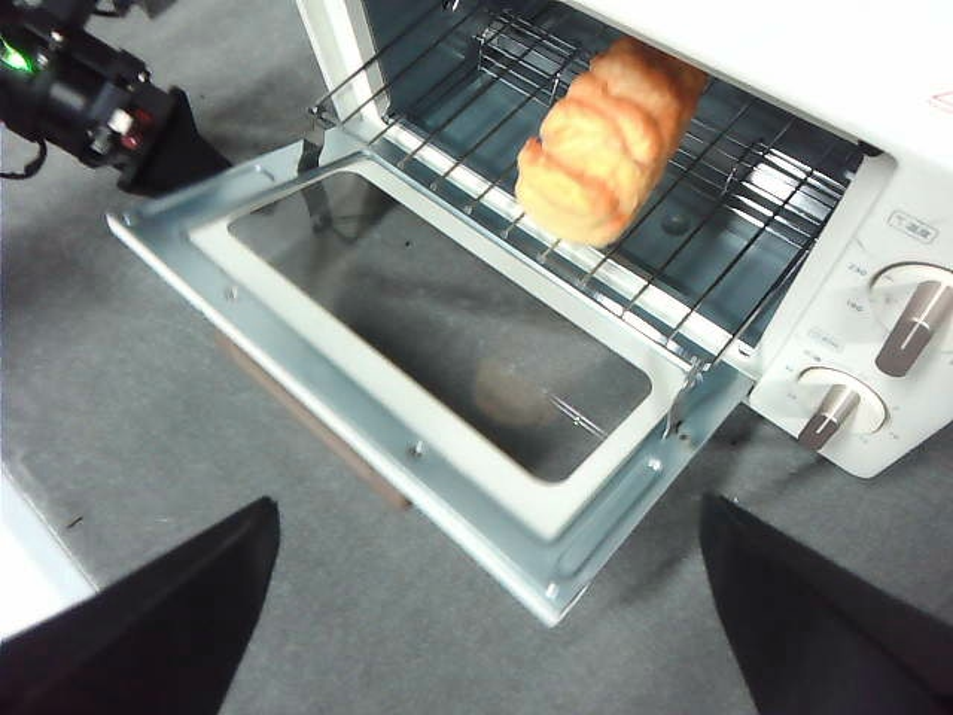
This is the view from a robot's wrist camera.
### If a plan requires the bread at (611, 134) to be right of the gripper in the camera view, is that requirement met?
yes

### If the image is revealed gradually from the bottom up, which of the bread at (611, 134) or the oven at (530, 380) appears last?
the bread

